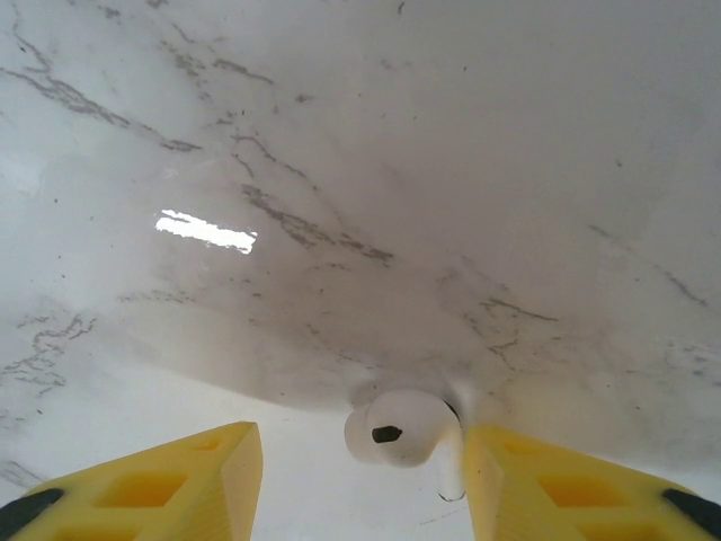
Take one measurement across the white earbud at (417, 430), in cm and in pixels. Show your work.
Physical span ≈ 1.6 cm
Edges: (401, 466), (433, 396)
Apparent span = √((433 − 401)² + (466 − 396)²) = 77 px
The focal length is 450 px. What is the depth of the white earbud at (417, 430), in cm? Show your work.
Distance from the camera = focal length × physical span / apparent span = 450 × 1.6 / 77 = 9.4 cm
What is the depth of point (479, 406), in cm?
9.3
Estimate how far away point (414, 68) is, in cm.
6.6
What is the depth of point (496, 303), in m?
0.081
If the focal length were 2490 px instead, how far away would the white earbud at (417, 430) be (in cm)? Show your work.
Distance from the camera = focal length × physical span / apparent span = 2490 × 1.6 / 77 = 51.7 cm
